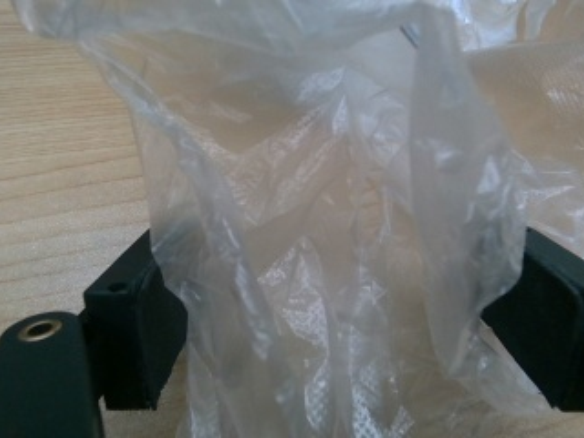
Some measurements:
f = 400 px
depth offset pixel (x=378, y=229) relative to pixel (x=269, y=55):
-1.9 inches
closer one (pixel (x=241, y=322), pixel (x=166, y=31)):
Pixel (x=241, y=322)
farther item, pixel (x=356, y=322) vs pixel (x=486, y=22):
Pixel (x=486, y=22)
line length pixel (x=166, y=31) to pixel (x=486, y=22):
5.3 inches
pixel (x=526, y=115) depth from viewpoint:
5.6 inches
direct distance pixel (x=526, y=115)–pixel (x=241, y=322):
4.9 inches
